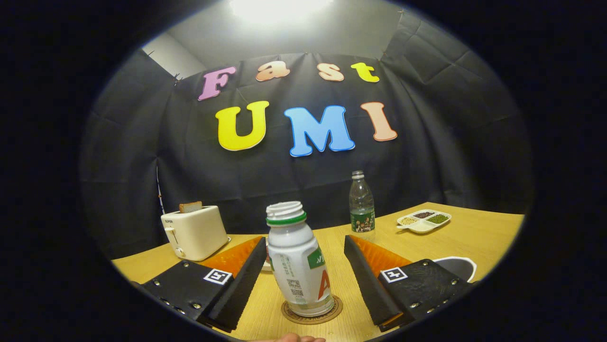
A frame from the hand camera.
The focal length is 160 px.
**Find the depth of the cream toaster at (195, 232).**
That's 11.9 inches.

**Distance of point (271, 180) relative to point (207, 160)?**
About 14.1 inches.

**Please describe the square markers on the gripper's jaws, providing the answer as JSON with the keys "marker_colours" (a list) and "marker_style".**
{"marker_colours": ["black", "white"], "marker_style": "square fiducial-style pattern"}

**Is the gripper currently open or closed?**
The gripper is open.

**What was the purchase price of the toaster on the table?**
The price of the toaster cannot be determined from the photo.

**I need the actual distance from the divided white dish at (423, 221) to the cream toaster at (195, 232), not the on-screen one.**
The distance is about 25.3 inches.

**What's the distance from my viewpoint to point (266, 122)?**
Its depth is about 27.0 inches.

